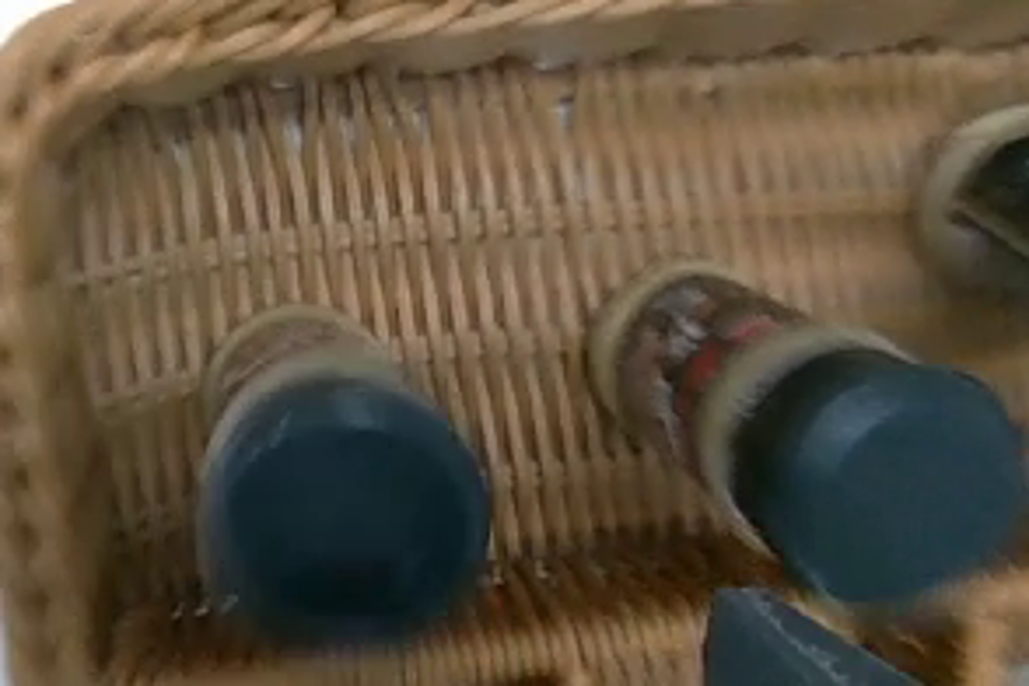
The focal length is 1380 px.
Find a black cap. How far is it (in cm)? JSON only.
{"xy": [876, 463], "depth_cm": 20.0}
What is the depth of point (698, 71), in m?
0.291
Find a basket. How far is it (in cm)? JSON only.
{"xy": [435, 134], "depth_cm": 28.5}
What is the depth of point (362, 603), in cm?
19.5
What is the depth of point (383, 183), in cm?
28.7
